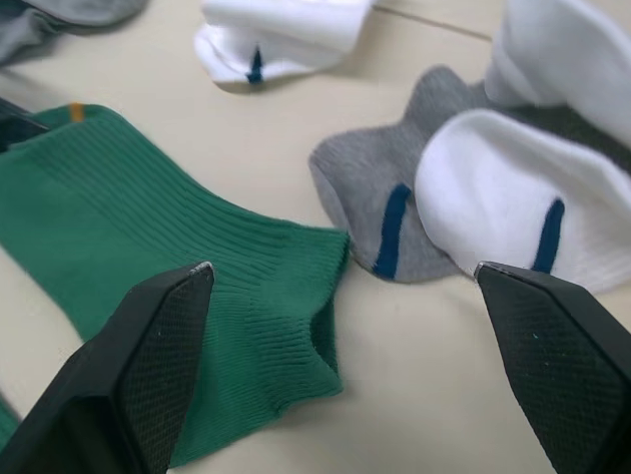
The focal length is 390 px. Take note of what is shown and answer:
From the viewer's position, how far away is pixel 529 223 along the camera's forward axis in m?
0.128

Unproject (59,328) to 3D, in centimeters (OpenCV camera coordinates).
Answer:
(-9.8, 3.5, 14.8)

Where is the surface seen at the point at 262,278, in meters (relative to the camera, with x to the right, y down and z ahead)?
(-0.020, 0.016, 0.150)

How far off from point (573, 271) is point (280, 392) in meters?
0.110

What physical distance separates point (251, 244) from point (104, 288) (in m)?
0.060

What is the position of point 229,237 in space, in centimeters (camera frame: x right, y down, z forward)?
(-3.6, 0.0, 16.3)

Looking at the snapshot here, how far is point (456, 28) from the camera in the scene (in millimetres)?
233

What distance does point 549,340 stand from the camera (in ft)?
0.237

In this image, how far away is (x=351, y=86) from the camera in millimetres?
212

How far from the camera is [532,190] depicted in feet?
0.413

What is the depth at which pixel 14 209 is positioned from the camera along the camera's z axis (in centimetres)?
17.9

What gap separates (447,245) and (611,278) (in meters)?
0.061

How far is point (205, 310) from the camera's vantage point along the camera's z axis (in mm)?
98

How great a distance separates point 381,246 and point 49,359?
13.0 centimetres

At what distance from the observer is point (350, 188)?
0.524 ft

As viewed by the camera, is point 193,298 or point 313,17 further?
point 313,17

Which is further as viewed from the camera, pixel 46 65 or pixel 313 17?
pixel 46 65

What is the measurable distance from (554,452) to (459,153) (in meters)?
0.093

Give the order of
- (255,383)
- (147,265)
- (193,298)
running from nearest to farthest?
(193,298) < (255,383) < (147,265)

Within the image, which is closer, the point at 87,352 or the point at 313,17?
the point at 87,352

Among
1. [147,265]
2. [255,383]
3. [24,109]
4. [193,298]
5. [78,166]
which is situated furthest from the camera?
[24,109]

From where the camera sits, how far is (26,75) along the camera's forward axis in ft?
0.813

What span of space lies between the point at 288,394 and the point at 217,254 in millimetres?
64
